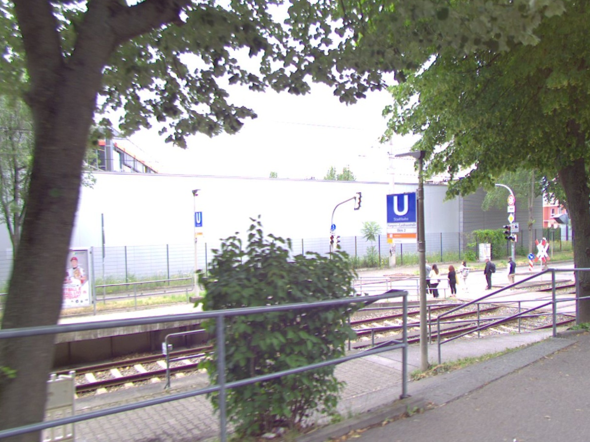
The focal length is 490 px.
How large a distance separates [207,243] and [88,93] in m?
31.3

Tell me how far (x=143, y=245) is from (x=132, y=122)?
26.3m

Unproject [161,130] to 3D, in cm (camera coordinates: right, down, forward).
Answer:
(-186, -120, 674)

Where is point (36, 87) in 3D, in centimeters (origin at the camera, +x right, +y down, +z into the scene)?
(-166, -82, 310)

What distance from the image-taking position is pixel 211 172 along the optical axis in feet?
112

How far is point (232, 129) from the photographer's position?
281 inches

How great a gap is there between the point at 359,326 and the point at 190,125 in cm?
1239

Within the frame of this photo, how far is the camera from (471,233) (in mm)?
44901

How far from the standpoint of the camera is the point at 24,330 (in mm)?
12619

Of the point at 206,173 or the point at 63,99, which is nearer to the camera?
the point at 63,99

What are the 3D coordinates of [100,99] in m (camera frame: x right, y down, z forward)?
(-1.32, -0.79, 3.29)

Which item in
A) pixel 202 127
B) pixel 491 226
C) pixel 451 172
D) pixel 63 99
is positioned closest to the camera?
pixel 63 99

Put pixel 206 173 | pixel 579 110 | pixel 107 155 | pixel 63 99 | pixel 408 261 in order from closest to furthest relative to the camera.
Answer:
pixel 63 99 < pixel 579 110 < pixel 206 173 < pixel 408 261 < pixel 107 155

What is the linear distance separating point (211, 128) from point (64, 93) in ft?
12.3

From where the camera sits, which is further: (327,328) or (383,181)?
(383,181)

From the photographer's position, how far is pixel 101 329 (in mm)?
13623

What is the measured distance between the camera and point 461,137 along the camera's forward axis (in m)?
8.41

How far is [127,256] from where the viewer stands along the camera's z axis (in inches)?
1216

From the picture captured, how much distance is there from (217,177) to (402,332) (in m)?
21.5

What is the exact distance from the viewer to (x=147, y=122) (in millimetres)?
7097

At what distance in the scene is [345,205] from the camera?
4111 cm

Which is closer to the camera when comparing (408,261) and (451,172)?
(451,172)

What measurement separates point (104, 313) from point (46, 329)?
240 cm
